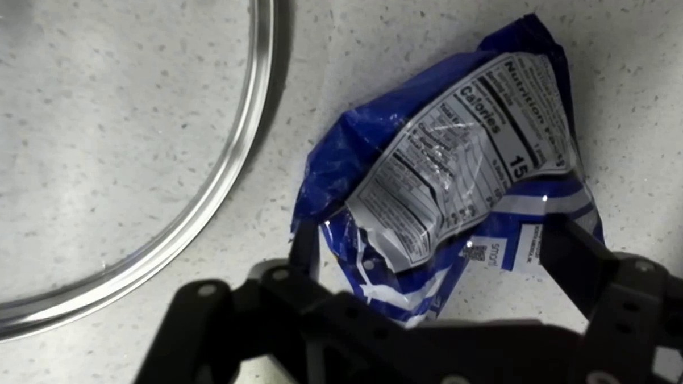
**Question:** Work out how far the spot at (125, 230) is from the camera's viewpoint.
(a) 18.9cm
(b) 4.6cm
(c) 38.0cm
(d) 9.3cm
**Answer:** a

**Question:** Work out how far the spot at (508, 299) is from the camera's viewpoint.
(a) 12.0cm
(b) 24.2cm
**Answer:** b

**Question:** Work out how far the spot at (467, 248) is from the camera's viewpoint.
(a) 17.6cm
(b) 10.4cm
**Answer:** a

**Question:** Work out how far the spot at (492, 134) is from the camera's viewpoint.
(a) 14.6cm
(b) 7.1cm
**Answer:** a

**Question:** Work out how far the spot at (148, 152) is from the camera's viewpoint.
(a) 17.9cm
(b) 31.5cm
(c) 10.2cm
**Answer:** a

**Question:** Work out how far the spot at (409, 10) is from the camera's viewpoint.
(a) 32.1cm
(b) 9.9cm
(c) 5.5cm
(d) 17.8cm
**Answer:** d

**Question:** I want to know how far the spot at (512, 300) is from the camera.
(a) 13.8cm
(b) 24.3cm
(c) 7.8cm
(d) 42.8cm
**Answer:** b

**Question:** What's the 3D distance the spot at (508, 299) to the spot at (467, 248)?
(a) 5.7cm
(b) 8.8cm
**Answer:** b

